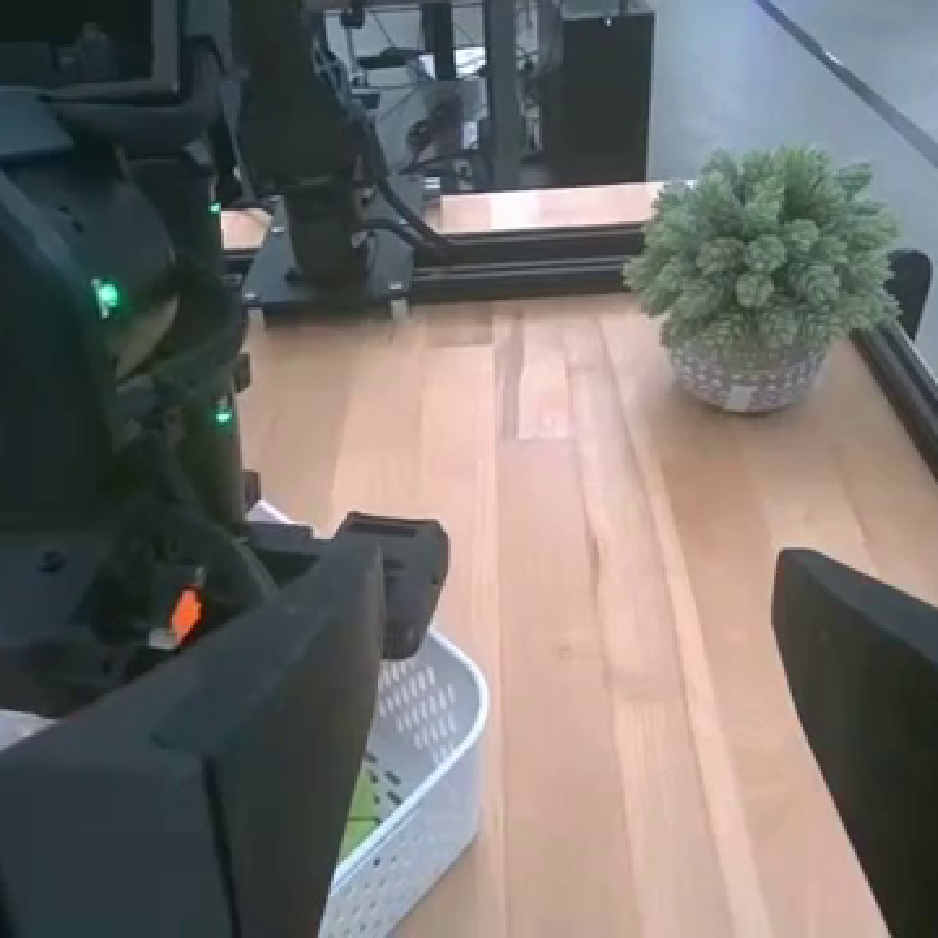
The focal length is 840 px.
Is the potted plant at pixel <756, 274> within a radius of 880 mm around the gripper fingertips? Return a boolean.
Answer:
True
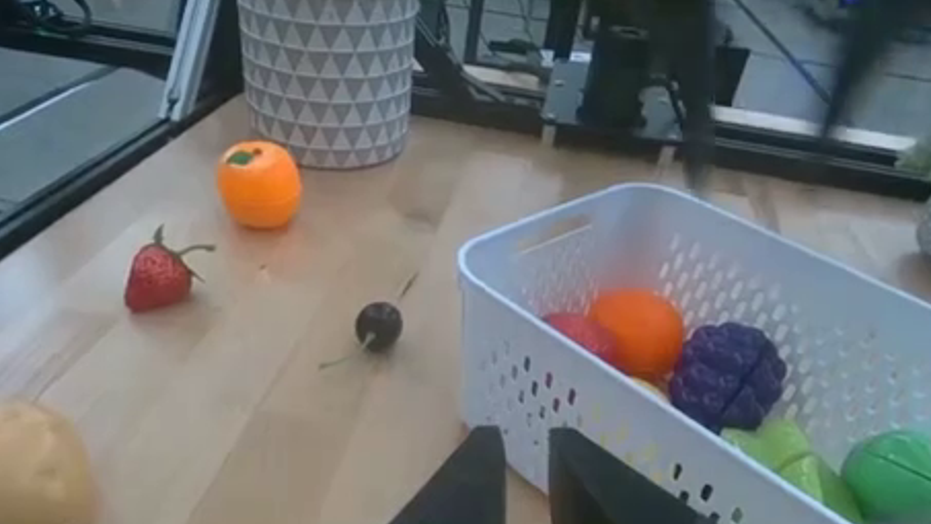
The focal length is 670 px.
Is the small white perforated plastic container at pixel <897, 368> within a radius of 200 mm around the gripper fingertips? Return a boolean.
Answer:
False
